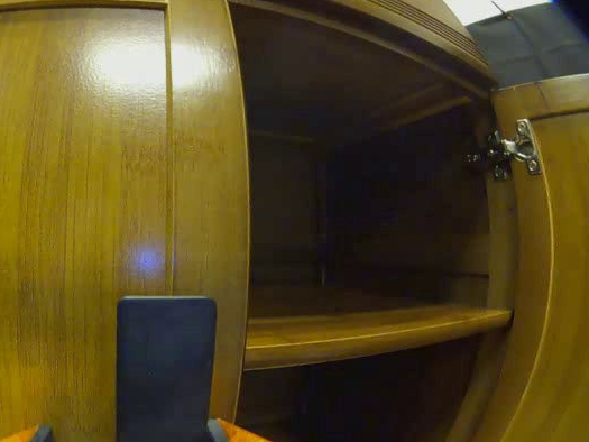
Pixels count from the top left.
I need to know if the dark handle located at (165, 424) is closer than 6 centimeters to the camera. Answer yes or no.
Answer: No.
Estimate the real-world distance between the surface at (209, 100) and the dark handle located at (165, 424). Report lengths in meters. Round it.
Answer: My estimate is 0.15 meters.
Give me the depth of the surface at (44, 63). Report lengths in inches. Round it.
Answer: Roughly 4 inches from the viewpoint.
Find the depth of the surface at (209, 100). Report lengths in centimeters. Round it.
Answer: The depth is 15 centimeters.
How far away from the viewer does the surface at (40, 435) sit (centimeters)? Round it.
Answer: The surface at (40, 435) sits about 9 centimeters away.
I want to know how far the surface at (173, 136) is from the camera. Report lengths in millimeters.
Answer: Close to 137 millimeters.
